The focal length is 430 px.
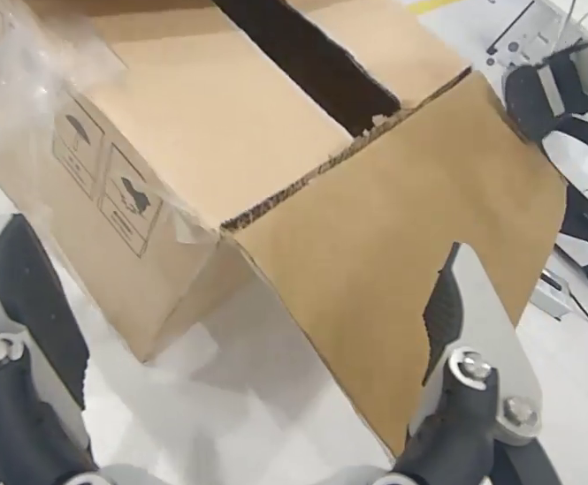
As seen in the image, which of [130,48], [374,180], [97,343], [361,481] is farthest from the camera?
[97,343]

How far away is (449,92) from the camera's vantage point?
0.294 m

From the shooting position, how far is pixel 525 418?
8.6cm

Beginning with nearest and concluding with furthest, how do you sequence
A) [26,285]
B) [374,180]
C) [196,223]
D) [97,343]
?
[26,285] → [196,223] → [374,180] → [97,343]

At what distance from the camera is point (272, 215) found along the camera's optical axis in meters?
0.162

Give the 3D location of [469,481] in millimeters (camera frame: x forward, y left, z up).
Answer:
(70, -27, -38)

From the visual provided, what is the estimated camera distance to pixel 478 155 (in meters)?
0.279

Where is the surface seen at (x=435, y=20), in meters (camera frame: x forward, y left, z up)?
(2.776, -0.917, 1.444)

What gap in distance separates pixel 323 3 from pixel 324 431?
307 mm

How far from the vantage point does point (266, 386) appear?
30.1 centimetres

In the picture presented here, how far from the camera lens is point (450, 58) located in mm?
337

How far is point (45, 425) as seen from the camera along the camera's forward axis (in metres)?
0.066

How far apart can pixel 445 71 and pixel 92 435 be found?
341 mm

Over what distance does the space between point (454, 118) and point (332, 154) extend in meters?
0.123

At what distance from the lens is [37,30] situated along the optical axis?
156 mm

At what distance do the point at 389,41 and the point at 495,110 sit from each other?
94 mm

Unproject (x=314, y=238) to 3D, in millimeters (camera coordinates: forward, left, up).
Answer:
(168, -8, 2)

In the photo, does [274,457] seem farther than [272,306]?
No

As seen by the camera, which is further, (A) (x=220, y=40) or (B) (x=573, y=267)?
(B) (x=573, y=267)

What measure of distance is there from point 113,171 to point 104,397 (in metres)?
0.150

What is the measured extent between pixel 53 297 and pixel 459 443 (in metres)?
0.092

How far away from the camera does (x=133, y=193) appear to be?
0.545 ft

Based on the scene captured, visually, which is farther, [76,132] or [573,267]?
[573,267]
